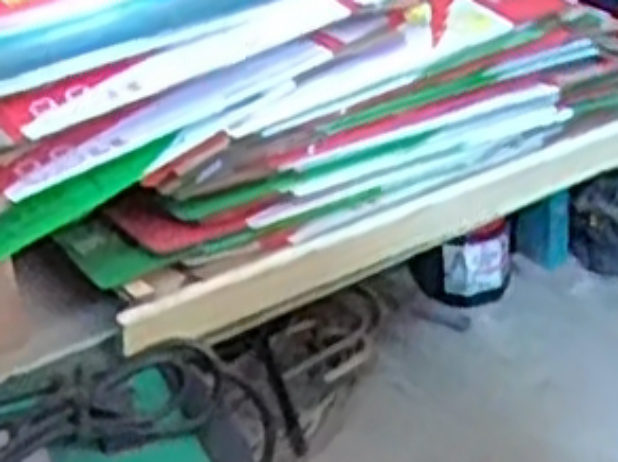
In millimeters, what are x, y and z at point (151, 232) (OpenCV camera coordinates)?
(-144, 1, 1232)

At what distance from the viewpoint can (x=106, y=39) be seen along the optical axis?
44.36 inches

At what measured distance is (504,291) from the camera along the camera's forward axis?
1.60 metres

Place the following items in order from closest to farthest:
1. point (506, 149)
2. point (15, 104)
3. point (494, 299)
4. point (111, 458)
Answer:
point (111, 458), point (15, 104), point (506, 149), point (494, 299)

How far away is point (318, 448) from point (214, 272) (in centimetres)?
25.7

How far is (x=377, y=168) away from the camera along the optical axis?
4.350 feet

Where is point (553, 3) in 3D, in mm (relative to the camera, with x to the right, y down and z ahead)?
(256, -238, 1401)

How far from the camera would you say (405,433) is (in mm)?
1443

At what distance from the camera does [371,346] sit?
1518 mm

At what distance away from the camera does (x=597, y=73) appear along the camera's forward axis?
143.0cm

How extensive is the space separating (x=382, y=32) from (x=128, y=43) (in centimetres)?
26.1

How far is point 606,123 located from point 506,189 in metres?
0.13

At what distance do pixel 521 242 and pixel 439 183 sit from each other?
9.13 inches

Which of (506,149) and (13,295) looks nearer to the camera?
(13,295)

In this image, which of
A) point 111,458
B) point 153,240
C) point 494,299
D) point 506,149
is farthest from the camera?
point 494,299

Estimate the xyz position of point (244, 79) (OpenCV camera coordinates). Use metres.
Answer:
(-0.058, -0.136, 1.208)

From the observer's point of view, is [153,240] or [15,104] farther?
[153,240]

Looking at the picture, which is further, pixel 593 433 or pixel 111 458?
pixel 593 433

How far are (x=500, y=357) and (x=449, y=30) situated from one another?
14.78 inches

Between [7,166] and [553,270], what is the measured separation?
0.76 metres

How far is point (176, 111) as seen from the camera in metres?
1.19

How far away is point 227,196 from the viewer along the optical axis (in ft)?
4.10

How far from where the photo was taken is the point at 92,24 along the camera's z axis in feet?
3.62
